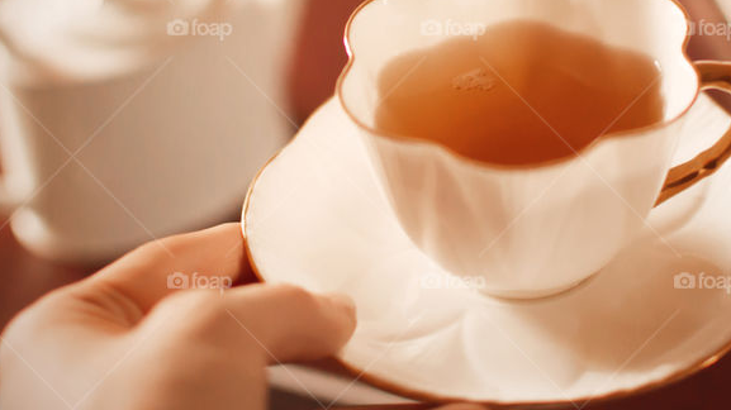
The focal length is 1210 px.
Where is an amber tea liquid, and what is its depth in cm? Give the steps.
Location: (517, 94)
Edges: (383, 96), (659, 89)
Size in pixels = √((659 − 383)² + (96 − 89)²) = 276 px
Real size ≈ 8.3 cm
Depth = focal length × real size / size in pixels = 1210 × 8.3 / 276 = 36.4 cm
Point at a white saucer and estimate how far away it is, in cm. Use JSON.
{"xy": [542, 335], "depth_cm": 32.4}
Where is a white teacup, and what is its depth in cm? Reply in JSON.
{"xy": [545, 195], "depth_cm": 30.6}
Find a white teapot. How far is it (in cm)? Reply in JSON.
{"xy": [124, 75], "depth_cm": 36.1}
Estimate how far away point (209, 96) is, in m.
0.381
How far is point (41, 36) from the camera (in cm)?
36.2
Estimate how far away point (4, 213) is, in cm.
37.9
